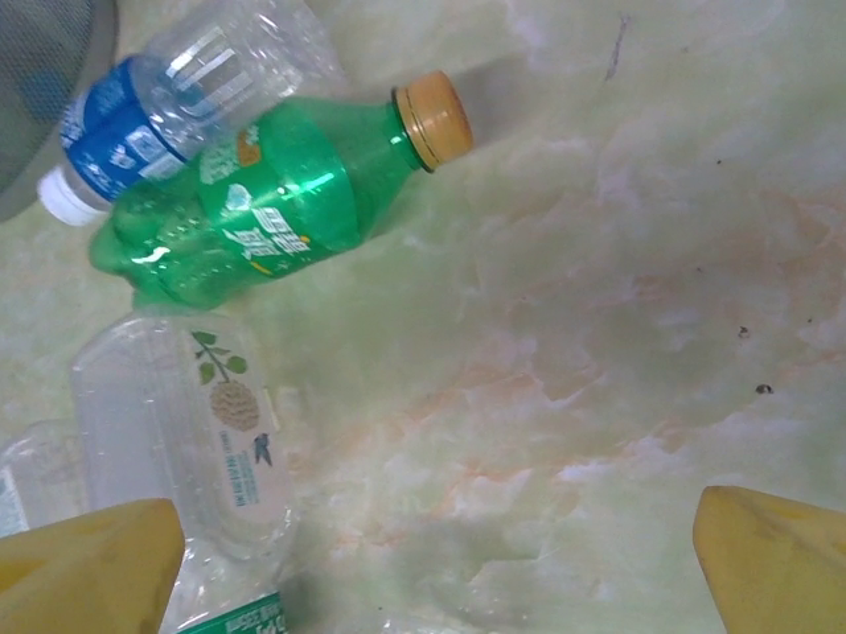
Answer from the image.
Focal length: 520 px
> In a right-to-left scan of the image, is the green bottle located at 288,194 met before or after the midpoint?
after
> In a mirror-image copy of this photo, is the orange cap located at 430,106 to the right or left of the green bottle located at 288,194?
left
